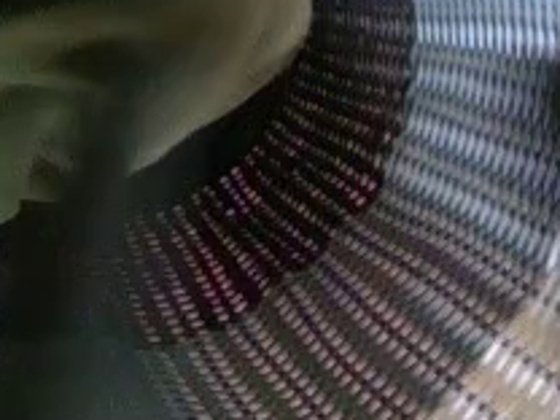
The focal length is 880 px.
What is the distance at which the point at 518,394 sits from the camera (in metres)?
0.445

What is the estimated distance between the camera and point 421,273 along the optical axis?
532mm

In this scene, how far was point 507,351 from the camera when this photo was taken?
465mm

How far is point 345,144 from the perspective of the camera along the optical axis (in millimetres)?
611

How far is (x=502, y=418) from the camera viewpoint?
44.5 centimetres

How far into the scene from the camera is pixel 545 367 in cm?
43.9

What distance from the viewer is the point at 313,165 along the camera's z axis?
0.627m

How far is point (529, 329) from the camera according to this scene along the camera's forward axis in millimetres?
460

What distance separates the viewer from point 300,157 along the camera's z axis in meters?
0.636
